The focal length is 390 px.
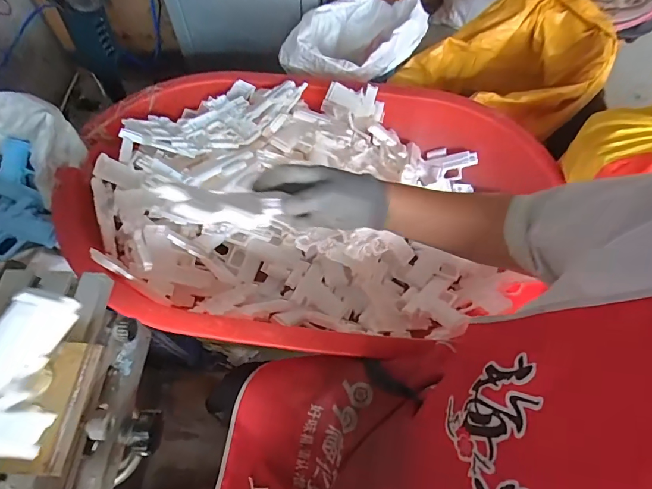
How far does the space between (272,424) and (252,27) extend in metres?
1.104

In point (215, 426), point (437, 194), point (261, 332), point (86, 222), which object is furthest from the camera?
point (215, 426)

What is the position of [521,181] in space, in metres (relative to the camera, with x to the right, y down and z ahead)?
(0.429, -0.138, 0.869)

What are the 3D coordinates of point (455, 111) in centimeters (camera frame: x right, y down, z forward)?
(28.1, -28.8, 85.4)

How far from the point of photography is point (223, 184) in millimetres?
725

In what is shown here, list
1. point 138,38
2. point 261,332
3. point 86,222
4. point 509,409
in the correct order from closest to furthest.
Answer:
point 509,409 < point 261,332 < point 86,222 < point 138,38

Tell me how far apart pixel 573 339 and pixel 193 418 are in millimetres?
988

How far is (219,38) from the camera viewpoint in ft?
3.991

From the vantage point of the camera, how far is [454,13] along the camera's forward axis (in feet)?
5.968

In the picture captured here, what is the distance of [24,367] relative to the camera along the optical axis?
0.856 ft

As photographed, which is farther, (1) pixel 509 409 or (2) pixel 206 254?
(2) pixel 206 254

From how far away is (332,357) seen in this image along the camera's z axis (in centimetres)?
59.4

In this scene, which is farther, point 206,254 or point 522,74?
point 522,74

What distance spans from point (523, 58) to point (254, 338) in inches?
40.13

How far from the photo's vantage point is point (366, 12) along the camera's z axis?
1.054 metres

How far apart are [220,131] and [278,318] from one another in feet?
1.308

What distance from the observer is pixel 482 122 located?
2.744ft

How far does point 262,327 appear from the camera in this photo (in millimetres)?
587

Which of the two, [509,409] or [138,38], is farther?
[138,38]

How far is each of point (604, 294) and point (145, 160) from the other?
2.345 feet

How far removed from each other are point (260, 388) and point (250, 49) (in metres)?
1.071

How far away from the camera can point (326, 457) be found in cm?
56.1

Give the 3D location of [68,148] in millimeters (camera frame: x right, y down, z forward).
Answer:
(-457, -170, 689)
